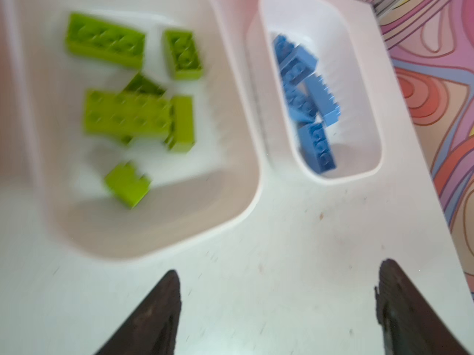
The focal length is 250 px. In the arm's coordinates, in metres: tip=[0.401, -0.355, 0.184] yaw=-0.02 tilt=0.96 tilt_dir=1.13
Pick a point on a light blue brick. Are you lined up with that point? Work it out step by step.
Light blue brick: pixel (328, 108)
Going straight down, the gripper lands at: (163, 265)
Offset right in the image ~ 0.171 m
Offset up in the image ~ 0.171 m
Image right, in the arm's axes = (cos(yaw), sin(yaw)) = (cos(-0.02), sin(-0.02)) = (1.000, -0.020)
Image up, in the arm's axes = (-sin(yaw), cos(yaw)) = (0.020, 1.000)
Move = offset right * image right + offset up * image up = 0.171 * (1.000, -0.020) + 0.171 * (0.020, 1.000) = (0.174, 0.168) m
New position = tip + move = (0.401, -0.355) + (0.174, 0.168) = (0.575, -0.187) m
Length of the move = sqrt(0.174**2 + 0.168**2) = 0.242 m
Lined up (within 0.02 m)? 0.242 >= 0.02, so no
